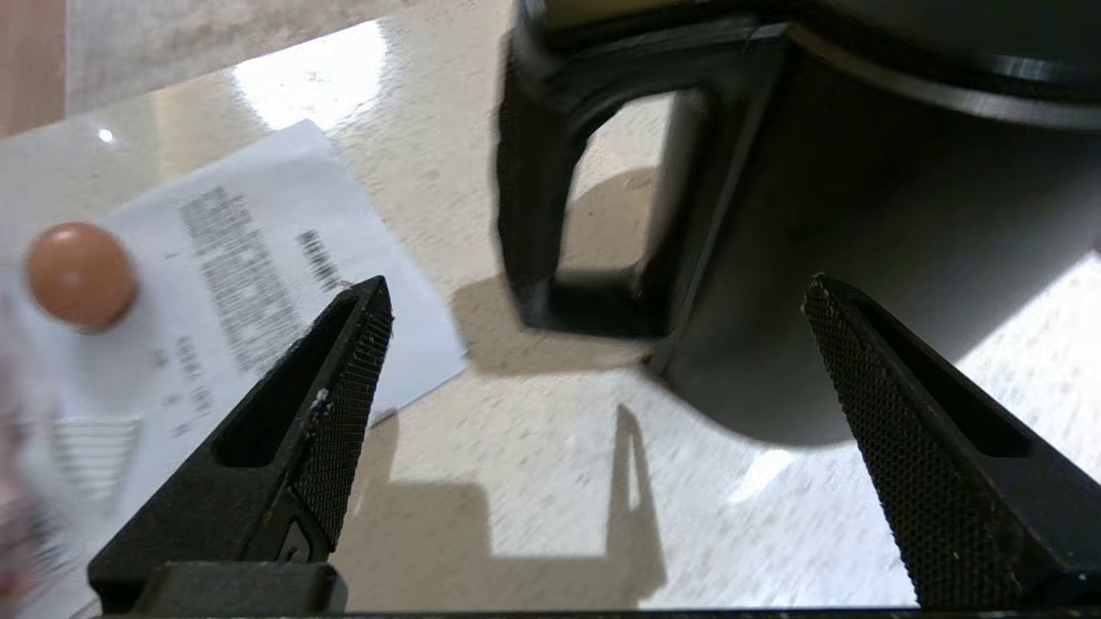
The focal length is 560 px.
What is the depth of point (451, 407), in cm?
26.7
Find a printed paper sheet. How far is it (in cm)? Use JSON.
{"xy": [250, 266], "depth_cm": 31.4}
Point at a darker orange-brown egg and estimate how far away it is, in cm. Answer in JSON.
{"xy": [80, 275], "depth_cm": 27.0}
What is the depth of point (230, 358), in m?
0.286
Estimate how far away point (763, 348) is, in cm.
18.6
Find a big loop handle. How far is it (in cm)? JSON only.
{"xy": [550, 198], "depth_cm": 14.0}
